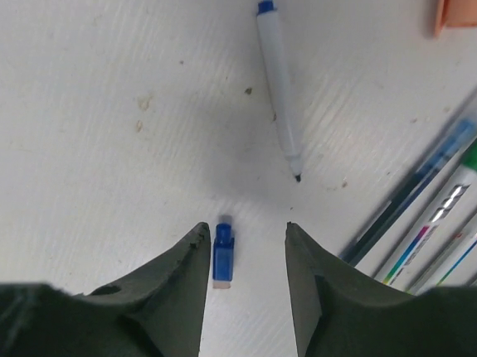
As a shutter curtain closes across the frame starting from the left, which is hidden last, the slim white pen at (273, 51) or the orange cap at (461, 8)?
A: the orange cap
B: the slim white pen
Answer: A
To shift the view from the orange cap at (461, 8) toward the blue cap at (223, 243), should the camera pan right or left?
A: left
B: right
Answer: A
